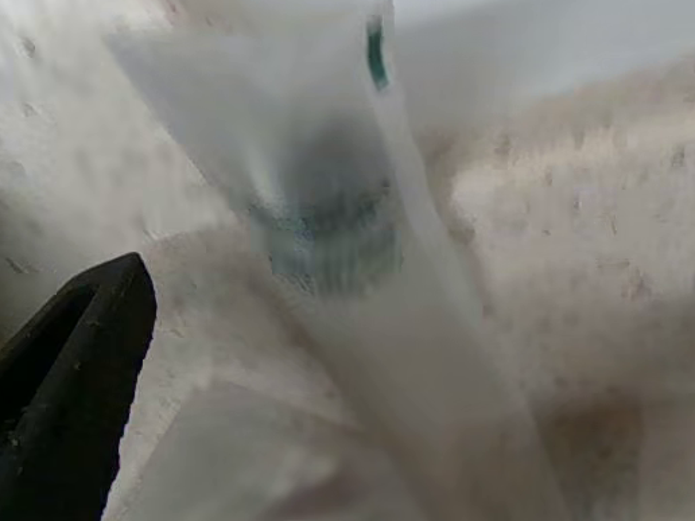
Question: What's the range from the camera to the point at (408, 178)?
Answer: 11.7 centimetres

Question: Give the range difference of the point at (470, 350) relative to the point at (635, 212).
Answer: 2.1 centimetres

Question: what is distance of the point at (134, 164) to the camera
Answer: 13.3 centimetres

Question: Depth reading at the point at (565, 391)?
Answer: 16.2 centimetres

Question: What's the distance from my viewpoint to the point at (260, 183)?
Answer: 11.7 centimetres

Question: Say whether the point at (620, 434) is located less than 7.7 centimetres from the camera that shot this. Write 1 for yes and 0 for no.
Answer: 0

Question: Please determine how far apart the point at (260, 183) and the point at (470, 350) are.
Answer: 5.2 centimetres

